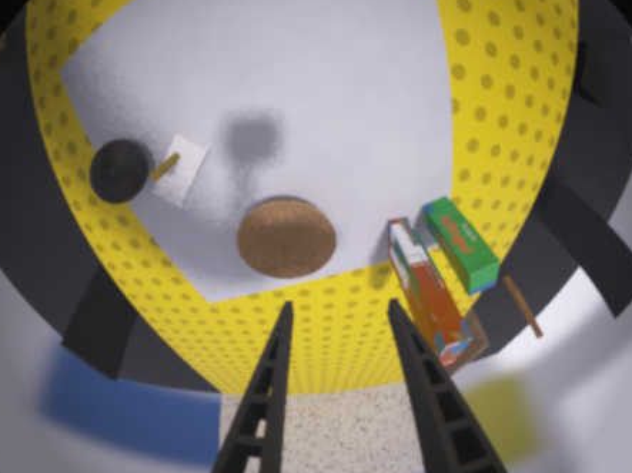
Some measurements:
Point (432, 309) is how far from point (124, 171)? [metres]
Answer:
Approximately 0.253 m
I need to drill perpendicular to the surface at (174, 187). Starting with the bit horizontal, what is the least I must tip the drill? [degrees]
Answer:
Approximately 90°
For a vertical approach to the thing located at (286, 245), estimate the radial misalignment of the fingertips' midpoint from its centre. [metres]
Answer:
Approximately 0.054 m
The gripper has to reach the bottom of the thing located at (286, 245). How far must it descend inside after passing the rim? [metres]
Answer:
Approximately 0.025 m
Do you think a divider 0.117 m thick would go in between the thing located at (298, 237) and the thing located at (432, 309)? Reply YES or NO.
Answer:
NO
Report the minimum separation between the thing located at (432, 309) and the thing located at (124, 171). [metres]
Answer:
Approximately 0.233 m
